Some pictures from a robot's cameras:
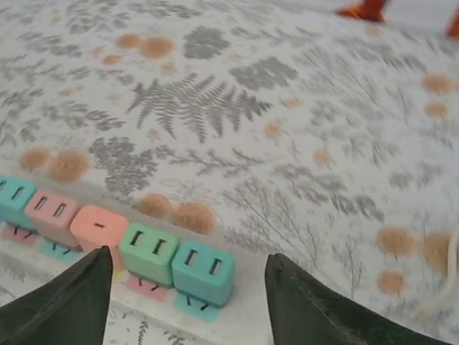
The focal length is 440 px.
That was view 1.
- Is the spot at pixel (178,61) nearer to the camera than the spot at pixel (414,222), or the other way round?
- The spot at pixel (414,222)
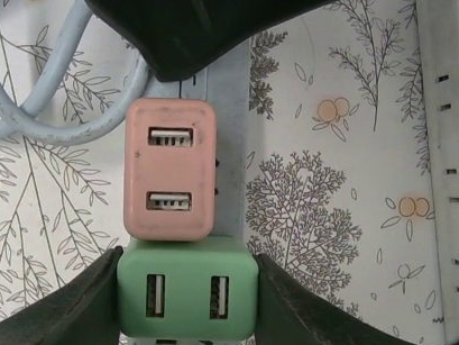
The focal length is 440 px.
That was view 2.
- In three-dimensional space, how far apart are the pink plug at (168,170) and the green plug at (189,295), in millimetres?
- Approx. 34 millimetres
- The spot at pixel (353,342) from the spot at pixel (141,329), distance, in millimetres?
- Approx. 62 millimetres
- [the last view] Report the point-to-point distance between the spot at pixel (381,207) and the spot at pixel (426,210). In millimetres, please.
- Approx. 24 millimetres
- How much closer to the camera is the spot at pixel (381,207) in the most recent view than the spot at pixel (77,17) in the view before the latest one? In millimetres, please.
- 379 millimetres
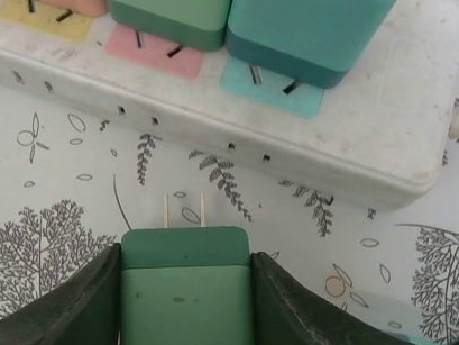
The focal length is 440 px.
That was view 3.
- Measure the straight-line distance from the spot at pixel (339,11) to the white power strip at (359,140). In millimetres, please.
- Approx. 44 millimetres
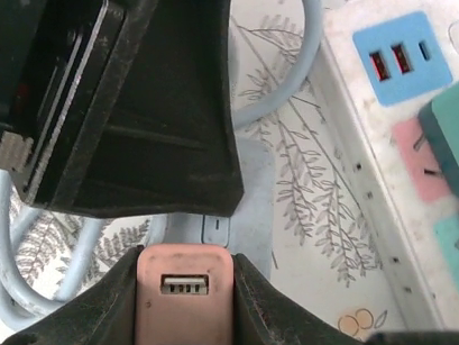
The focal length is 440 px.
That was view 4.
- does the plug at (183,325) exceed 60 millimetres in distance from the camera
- Yes
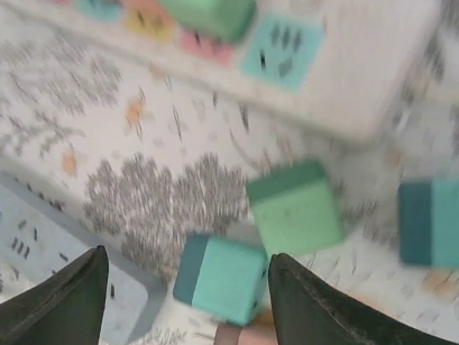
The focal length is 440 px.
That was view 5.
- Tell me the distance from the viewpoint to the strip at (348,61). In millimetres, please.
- Approx. 223 millimetres
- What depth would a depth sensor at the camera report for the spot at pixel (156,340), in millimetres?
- Approx. 271 millimetres
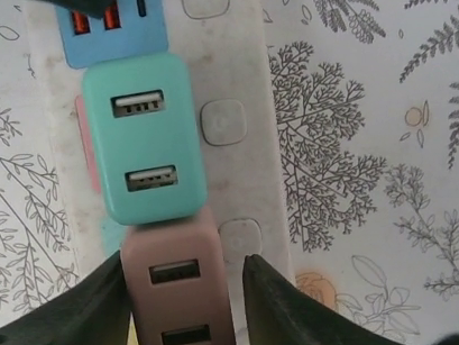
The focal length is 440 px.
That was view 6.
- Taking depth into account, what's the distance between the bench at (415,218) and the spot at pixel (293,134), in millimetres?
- Approx. 66 millimetres
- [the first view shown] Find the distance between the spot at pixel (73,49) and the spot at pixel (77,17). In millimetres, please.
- Approx. 68 millimetres
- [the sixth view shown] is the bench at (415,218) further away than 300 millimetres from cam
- No
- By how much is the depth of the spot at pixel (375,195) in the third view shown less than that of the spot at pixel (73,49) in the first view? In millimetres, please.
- 399 millimetres
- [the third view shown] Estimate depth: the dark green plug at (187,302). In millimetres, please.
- Approx. 126 millimetres
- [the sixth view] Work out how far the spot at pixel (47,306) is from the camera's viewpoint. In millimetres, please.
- Approx. 91 millimetres
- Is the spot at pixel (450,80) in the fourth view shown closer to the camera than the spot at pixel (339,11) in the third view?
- No
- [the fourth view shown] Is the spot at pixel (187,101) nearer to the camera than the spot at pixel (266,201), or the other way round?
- The spot at pixel (187,101)
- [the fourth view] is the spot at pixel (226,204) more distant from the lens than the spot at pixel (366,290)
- No
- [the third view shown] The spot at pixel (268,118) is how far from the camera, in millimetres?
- Approx. 149 millimetres
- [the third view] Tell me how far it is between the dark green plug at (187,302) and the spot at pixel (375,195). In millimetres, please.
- Approx. 77 millimetres
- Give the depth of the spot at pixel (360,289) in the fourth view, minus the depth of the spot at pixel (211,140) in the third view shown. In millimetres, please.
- 42 millimetres
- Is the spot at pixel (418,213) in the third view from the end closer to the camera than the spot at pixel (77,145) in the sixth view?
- No
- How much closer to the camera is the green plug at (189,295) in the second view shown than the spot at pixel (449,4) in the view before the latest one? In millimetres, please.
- 123 millimetres
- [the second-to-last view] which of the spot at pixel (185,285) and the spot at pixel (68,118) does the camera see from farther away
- The spot at pixel (68,118)
